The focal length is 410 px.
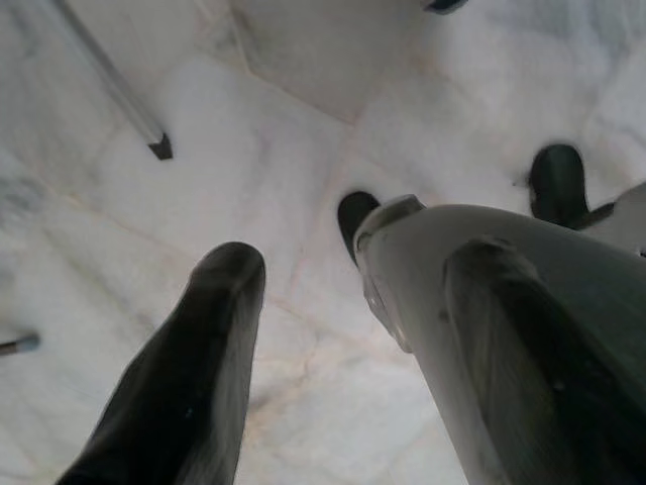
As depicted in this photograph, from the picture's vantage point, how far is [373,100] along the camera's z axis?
56.3 centimetres

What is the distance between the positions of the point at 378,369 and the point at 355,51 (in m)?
0.46

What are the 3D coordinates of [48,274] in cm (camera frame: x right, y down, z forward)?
(-44.2, 4.1, 63.9)

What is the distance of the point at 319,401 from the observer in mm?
654

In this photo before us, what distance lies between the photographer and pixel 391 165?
57.8cm

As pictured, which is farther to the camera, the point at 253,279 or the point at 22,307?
the point at 22,307

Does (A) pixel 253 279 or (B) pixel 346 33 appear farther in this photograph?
(B) pixel 346 33

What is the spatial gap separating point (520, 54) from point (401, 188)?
235mm

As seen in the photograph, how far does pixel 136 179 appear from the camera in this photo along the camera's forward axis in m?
0.60

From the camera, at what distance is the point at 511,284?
3.06 inches

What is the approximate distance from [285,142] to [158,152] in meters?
0.18

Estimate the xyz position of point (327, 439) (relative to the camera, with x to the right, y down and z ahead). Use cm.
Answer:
(-0.1, 31.0, 66.7)

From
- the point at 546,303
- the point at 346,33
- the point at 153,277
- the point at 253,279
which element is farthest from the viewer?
the point at 153,277

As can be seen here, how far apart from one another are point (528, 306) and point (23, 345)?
78.9 cm

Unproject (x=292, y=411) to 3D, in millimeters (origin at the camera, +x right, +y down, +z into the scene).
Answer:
(-58, 264, 661)

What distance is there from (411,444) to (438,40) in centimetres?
60.4

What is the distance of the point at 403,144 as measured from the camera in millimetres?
572

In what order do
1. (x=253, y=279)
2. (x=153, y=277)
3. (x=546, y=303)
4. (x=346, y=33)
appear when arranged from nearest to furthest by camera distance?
(x=546, y=303), (x=253, y=279), (x=346, y=33), (x=153, y=277)

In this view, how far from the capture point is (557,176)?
56.1 cm

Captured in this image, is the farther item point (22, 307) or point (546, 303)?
point (22, 307)

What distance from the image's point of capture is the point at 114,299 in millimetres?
641

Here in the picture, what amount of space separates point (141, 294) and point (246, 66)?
0.38 m

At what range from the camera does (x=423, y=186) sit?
58.2 cm
